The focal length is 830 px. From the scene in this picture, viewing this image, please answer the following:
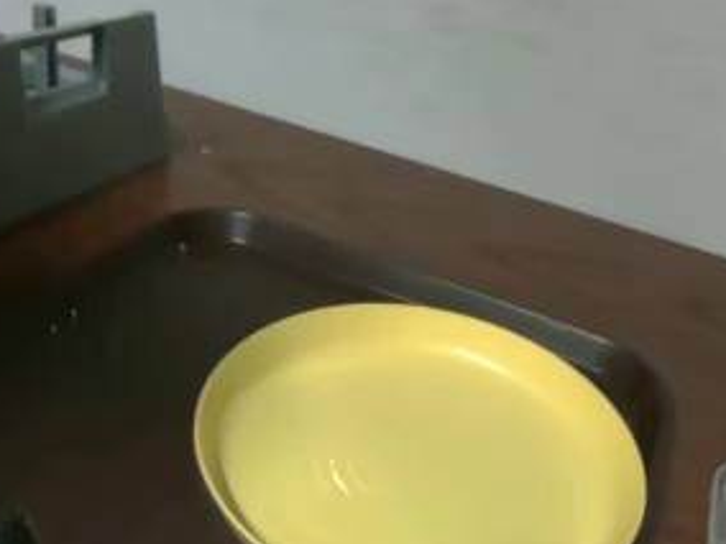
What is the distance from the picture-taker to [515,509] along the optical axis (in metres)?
0.331

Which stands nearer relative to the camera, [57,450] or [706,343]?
[57,450]

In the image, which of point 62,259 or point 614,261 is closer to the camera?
point 62,259

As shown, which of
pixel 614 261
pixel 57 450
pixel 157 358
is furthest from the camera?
pixel 614 261

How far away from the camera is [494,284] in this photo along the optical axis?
501mm

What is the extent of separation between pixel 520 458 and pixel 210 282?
19.4cm

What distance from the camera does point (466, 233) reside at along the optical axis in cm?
55.5

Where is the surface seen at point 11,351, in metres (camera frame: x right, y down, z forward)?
(-0.155, 0.035, 0.385)

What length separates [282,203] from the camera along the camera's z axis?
21.85 inches

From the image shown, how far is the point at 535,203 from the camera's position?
2.007 ft

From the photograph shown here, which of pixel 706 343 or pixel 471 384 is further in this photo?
pixel 706 343

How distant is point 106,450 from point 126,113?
0.890 feet

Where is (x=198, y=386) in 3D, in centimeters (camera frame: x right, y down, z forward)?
(-7.2, 5.2, 37.9)

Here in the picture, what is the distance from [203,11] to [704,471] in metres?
0.510

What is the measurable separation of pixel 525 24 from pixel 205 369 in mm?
338

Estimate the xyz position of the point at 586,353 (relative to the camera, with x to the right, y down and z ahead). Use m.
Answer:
(0.119, 0.043, 0.430)

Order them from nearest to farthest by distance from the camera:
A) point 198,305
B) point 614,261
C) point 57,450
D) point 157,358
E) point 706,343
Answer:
point 57,450 < point 157,358 < point 198,305 < point 706,343 < point 614,261

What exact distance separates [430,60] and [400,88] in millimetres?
33

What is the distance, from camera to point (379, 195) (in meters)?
0.587

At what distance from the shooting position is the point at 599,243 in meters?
0.566

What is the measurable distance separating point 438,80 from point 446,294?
220mm

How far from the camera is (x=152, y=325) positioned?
416mm

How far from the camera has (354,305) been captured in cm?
41.3
